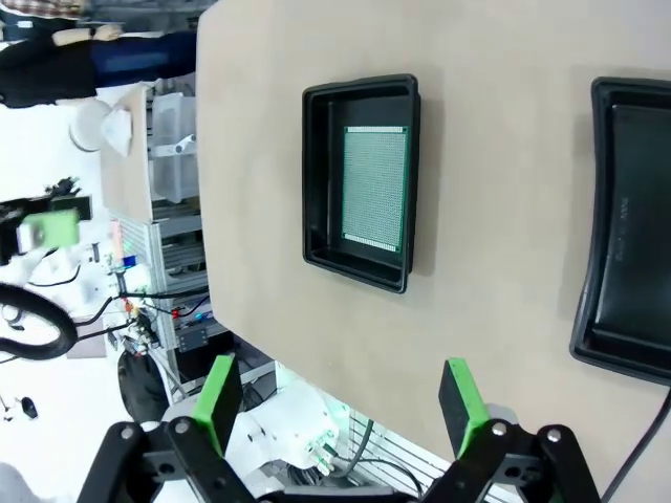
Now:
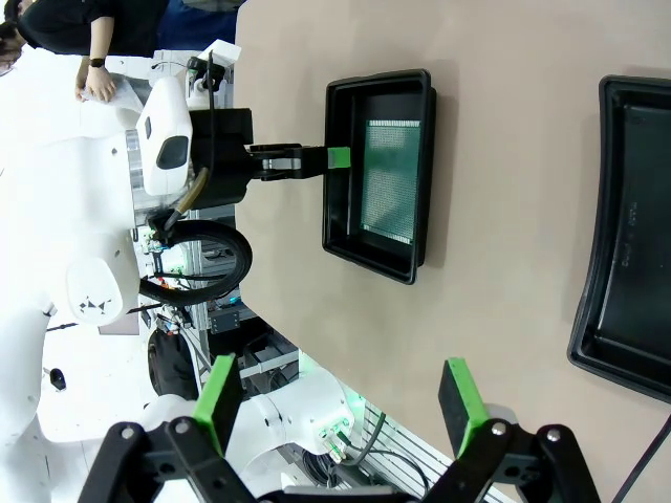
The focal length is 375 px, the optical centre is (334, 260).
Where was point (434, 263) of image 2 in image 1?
[424, 270]
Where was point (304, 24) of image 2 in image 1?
[275, 31]
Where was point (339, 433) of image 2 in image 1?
[324, 445]
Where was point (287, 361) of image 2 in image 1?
[258, 374]
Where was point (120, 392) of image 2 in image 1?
[92, 417]
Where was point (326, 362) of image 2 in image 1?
[311, 375]
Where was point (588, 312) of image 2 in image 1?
[588, 308]
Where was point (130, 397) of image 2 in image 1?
[103, 421]
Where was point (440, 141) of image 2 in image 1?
[426, 146]
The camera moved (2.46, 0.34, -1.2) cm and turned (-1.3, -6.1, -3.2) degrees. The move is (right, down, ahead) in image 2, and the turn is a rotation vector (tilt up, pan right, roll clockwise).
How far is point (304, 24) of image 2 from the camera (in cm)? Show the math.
Match in image 1: (275, 31)
Lens distortion: too large to triangulate
Estimated depth ≈ 43.6 cm
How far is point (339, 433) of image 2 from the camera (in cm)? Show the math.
Match in image 1: (324, 445)
Lens distortion: too large to triangulate
Estimated depth ≈ 72.0 cm
